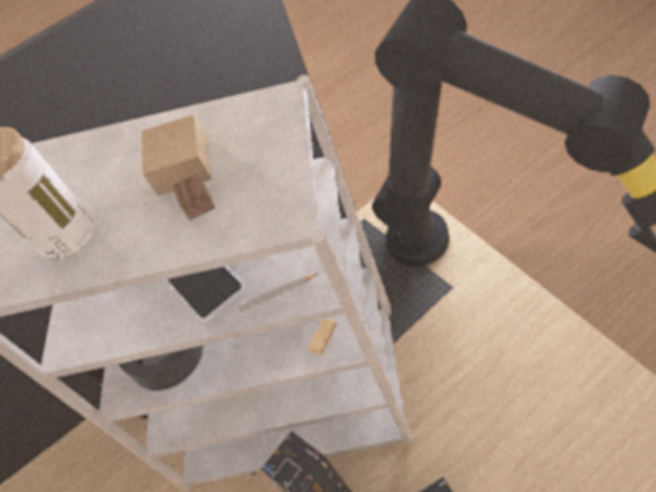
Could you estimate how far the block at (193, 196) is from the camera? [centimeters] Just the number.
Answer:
79.4
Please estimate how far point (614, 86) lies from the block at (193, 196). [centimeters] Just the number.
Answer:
63.7
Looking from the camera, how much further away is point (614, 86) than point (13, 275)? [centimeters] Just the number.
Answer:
16.9
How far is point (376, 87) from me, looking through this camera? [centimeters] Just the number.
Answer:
269.3
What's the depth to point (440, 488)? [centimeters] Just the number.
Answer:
112.9
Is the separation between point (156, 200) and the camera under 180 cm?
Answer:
yes
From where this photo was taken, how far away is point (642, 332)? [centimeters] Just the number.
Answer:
186.3
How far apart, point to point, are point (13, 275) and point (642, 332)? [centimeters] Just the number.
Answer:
159.9
